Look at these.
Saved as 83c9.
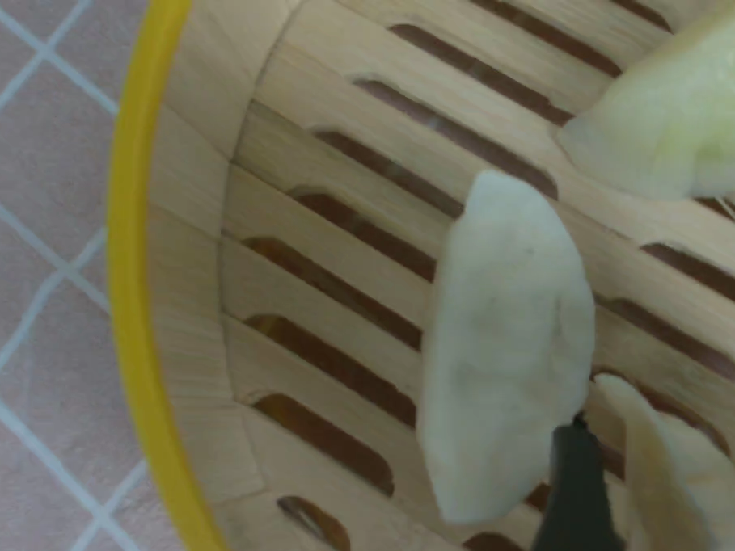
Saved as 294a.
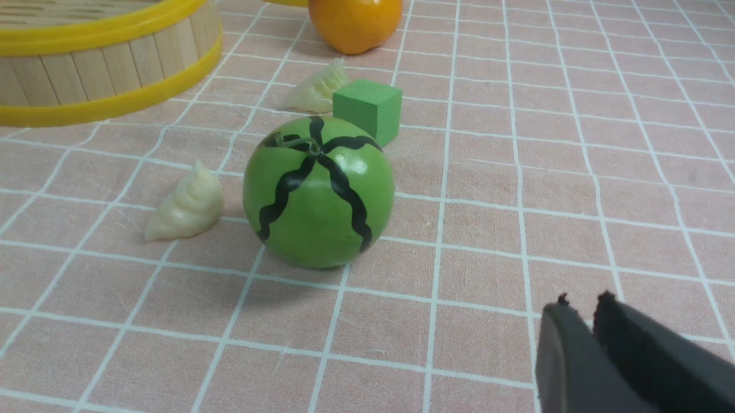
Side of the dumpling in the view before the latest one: right.
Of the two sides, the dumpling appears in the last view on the left.
